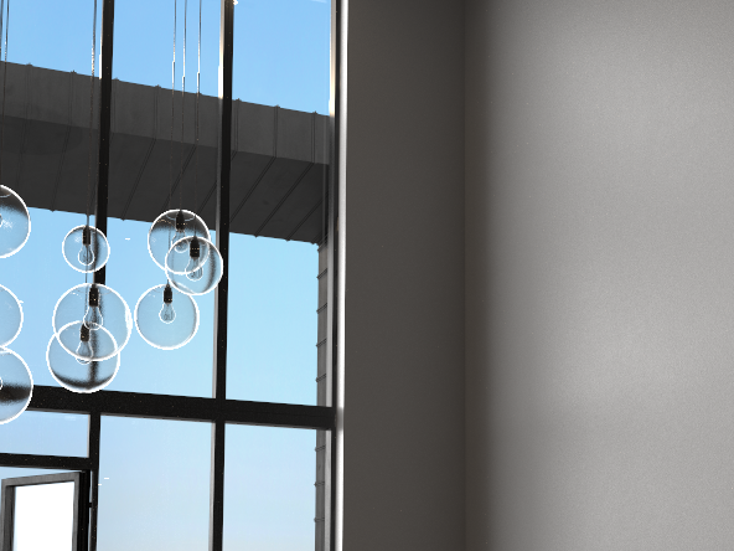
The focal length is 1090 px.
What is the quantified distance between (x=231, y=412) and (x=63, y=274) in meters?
1.47

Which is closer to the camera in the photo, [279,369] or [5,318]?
[5,318]

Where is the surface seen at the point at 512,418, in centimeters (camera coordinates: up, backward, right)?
(-96, -732, 99)

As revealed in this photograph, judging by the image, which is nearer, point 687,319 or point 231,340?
point 687,319

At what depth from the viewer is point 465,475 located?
7.90m

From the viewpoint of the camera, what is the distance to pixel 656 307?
5.96 meters

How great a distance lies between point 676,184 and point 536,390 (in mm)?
1719

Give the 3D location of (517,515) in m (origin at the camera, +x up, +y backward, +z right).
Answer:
(-1.57, -7.07, 1.01)

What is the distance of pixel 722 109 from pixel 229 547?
4.19 m

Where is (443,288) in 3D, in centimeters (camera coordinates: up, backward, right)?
(-10, -825, 57)

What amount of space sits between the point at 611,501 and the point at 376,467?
6.84 ft

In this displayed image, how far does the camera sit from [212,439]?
755cm

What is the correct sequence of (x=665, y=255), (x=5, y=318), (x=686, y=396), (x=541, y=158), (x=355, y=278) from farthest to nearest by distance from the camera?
1. (x=355, y=278)
2. (x=541, y=158)
3. (x=665, y=255)
4. (x=686, y=396)
5. (x=5, y=318)

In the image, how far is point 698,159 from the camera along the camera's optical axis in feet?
19.1

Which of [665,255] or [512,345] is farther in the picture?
[512,345]

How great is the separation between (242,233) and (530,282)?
2150 mm

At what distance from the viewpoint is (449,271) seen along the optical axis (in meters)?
8.31

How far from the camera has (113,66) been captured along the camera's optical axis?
8.12 m

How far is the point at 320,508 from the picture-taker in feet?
25.3

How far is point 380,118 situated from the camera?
845 centimetres

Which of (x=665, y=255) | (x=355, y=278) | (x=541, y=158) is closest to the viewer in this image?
(x=665, y=255)

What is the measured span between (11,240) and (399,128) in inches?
203

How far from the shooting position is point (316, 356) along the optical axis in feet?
26.4
